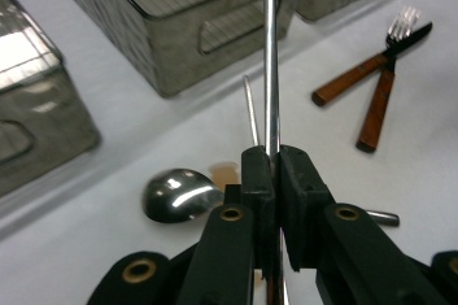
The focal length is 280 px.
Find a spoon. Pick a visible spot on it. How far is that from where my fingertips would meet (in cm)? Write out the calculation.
Where the fingertips would meet: at (272, 168), depth ≈ 11.4 cm
Spoon: at (180, 195), depth ≈ 17.8 cm
Forward = object depth − fingertip depth = 17.8 − 11.4 = 6.4 cm
Right of the fingertips ≈ -5.2 cm
Down from the fingertips ≈ 2.1 cm
Total distance = √(forward² + right² + down²) = √(6.4² + (-5.2)² + 2.1²) = 8.5 cm
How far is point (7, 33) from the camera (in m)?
0.141
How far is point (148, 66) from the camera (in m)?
0.213
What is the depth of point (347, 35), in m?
0.306
